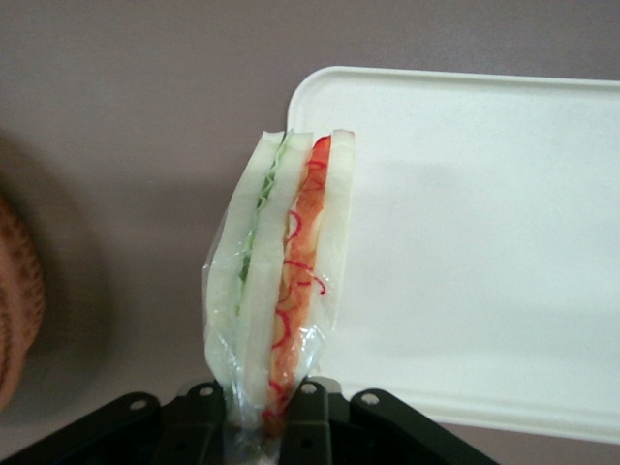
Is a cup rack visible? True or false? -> false
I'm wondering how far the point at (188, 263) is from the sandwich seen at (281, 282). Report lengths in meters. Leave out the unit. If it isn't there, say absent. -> 0.218
